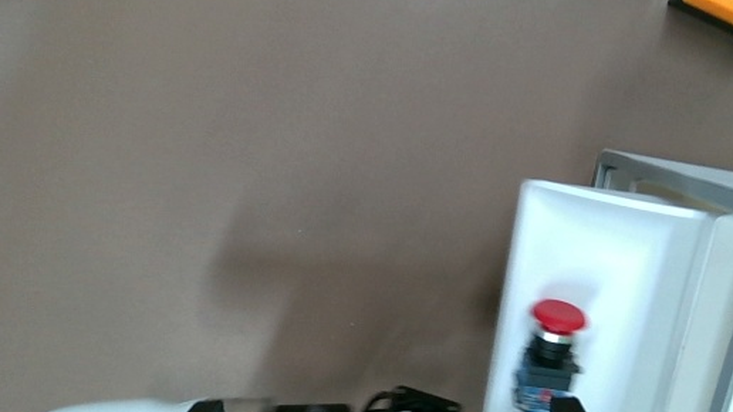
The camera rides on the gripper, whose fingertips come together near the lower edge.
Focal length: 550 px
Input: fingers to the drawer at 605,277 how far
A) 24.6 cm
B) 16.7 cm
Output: A
